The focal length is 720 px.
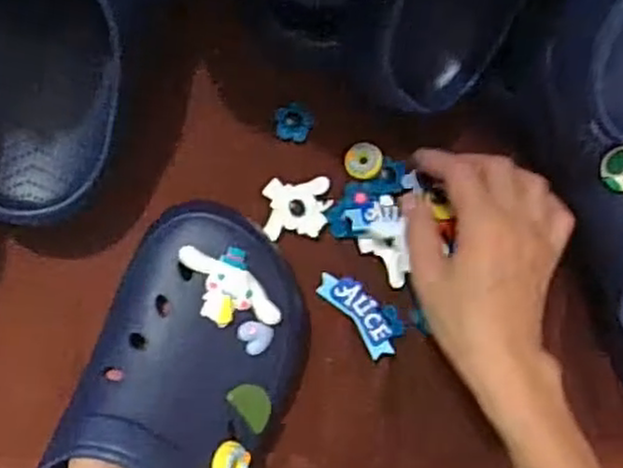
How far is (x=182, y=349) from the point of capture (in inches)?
14.90

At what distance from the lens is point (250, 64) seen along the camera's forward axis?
0.469 meters

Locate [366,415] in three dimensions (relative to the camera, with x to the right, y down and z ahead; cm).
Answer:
(3.5, 11.5, 45.7)

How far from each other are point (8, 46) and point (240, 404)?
9.02 inches

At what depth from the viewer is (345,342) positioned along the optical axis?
1.506 feet

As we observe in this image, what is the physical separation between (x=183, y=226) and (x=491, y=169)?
0.183 metres

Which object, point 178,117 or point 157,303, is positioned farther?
point 178,117

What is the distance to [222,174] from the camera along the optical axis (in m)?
0.462

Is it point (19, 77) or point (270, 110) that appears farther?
point (270, 110)

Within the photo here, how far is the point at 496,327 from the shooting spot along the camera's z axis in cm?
39.3

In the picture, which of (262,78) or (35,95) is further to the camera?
(262,78)

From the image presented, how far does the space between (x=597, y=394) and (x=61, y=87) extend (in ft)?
1.304

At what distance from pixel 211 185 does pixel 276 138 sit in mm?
52

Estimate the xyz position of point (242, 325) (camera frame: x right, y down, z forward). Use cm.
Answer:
(-3.8, 5.0, 38.9)

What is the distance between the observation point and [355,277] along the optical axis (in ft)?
1.520

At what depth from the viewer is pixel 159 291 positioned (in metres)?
0.384

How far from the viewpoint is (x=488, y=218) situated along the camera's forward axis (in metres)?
0.407

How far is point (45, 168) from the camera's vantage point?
408 millimetres

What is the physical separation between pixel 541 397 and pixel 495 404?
0.081ft

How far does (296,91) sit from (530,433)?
25.2cm

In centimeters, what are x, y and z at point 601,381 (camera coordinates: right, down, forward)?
(19.5, 10.0, 49.3)
